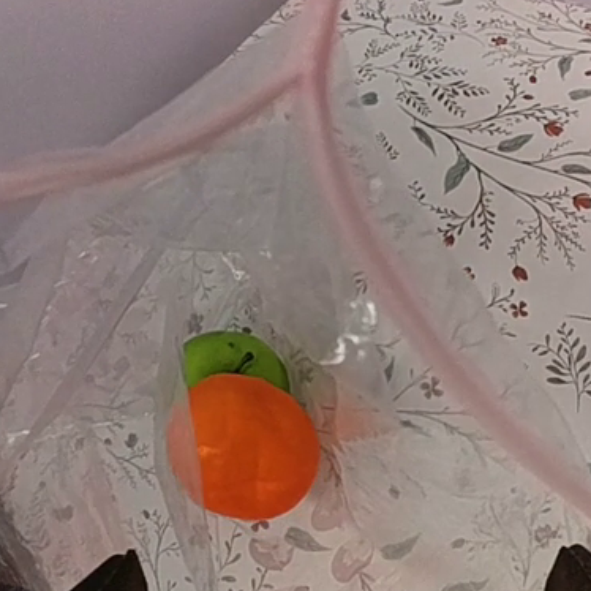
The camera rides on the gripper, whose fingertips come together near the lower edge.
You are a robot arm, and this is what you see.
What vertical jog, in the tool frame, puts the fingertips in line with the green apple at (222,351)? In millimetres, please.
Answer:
down: 68 mm
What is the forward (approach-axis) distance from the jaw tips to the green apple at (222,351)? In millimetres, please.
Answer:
about 209 mm
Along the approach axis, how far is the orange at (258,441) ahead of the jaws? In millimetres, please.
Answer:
about 146 mm
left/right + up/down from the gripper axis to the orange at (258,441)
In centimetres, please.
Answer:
left: 4.1 cm; down: 8.4 cm
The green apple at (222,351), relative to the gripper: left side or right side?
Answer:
left
